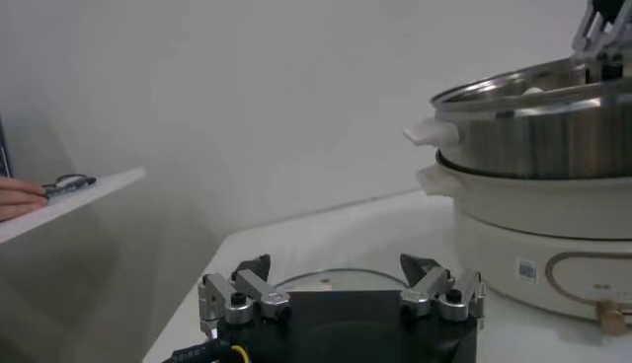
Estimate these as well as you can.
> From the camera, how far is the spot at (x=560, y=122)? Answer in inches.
9.7 inches
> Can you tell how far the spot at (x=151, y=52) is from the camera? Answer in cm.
67.1 centimetres
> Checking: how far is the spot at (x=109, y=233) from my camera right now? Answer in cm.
79.6 centimetres
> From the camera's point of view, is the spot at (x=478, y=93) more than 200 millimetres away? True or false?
true
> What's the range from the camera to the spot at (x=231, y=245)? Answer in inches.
27.4 inches
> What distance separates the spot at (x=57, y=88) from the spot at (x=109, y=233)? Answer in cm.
34.6 centimetres
